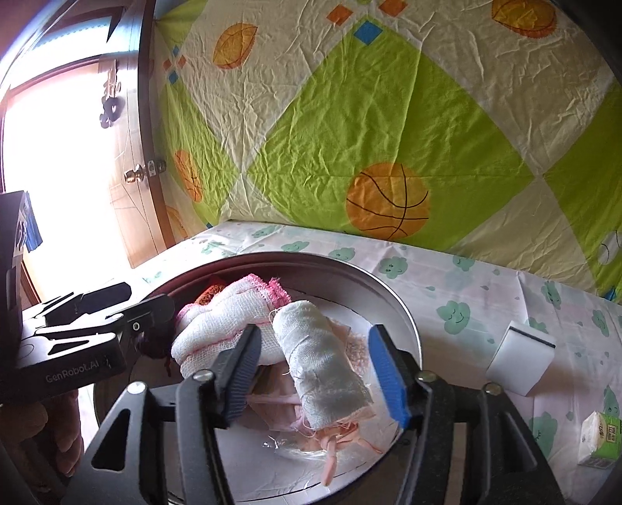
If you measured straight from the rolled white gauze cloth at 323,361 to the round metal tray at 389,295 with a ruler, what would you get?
About 0.094m.

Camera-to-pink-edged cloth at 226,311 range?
About 0.171m.

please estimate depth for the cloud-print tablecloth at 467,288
About 0.286m.

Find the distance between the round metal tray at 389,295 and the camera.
About 0.192m.

